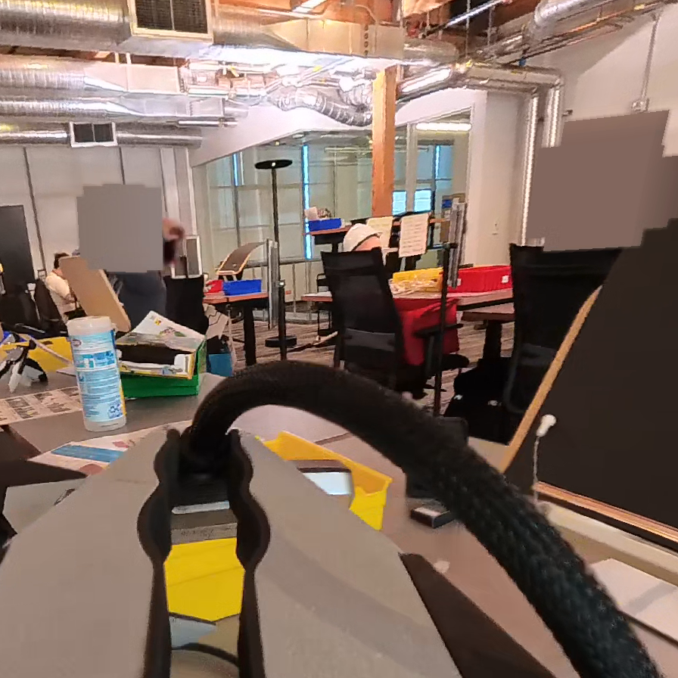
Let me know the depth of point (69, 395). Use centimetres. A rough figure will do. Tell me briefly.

The z-distance from the camera to point (69, 395) is 145 cm.

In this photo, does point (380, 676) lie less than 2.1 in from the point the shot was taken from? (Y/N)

N.

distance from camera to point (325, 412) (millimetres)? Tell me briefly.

Looking through the camera, point (325, 412) is about 92 mm away.

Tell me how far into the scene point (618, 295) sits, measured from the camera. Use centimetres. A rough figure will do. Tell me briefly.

Point (618, 295) lies at roughly 61 cm from the camera.

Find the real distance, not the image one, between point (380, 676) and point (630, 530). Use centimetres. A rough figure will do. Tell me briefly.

Point (380, 676) and point (630, 530) sit about 48 cm from each other.

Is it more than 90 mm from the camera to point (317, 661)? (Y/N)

N.

